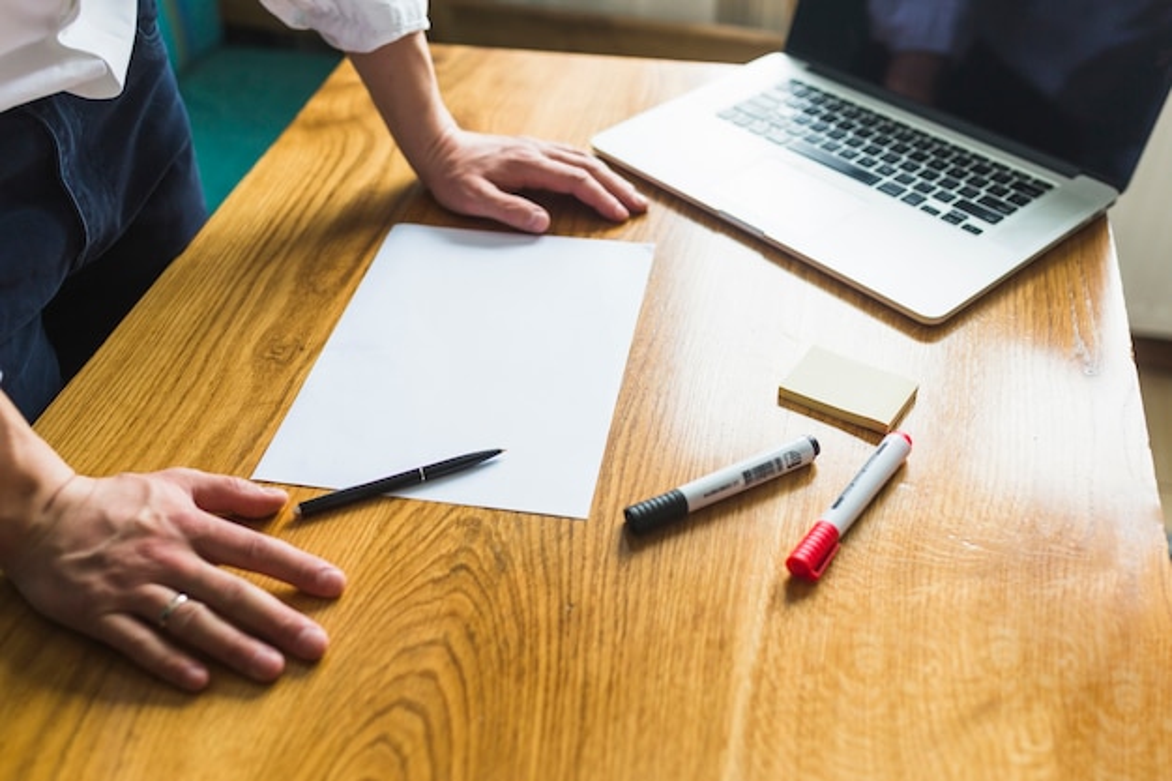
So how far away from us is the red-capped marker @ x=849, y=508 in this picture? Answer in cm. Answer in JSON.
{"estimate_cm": 102.7}
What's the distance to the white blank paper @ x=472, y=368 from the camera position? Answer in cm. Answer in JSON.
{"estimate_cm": 115.4}
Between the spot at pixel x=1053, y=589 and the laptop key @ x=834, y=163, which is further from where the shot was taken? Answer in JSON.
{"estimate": "laptop key @ x=834, y=163"}
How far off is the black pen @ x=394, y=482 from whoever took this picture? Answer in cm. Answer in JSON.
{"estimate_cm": 105.6}
